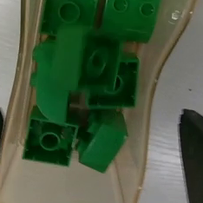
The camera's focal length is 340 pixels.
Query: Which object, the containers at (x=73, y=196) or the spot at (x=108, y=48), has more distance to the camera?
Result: the containers at (x=73, y=196)
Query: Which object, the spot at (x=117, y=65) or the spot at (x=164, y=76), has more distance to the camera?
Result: the spot at (x=164, y=76)
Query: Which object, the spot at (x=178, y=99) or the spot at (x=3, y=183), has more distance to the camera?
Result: the spot at (x=178, y=99)
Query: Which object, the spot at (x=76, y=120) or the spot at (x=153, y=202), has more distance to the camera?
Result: the spot at (x=153, y=202)
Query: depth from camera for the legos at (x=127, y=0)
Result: 19.0 cm
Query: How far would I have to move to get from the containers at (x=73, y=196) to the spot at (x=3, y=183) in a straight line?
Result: 4.3 cm
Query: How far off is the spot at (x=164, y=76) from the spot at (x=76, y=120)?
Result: 6.9 cm
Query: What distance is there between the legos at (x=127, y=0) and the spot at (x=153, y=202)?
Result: 16.3 cm
